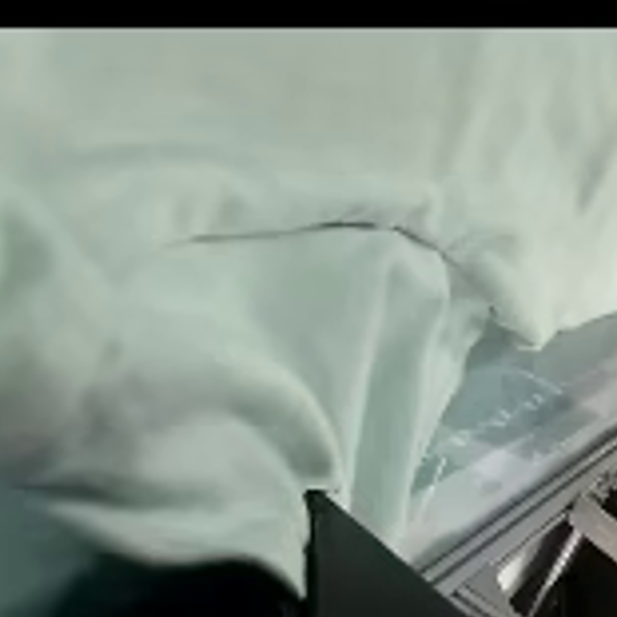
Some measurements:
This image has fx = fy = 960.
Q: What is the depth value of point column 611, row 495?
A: 58.7 cm
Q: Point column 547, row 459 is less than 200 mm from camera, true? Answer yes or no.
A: no
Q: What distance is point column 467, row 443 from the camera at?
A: 34.7 cm
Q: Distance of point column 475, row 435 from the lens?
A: 34.9 cm
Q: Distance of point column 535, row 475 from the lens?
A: 46.1 cm
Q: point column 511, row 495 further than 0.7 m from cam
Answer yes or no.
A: no
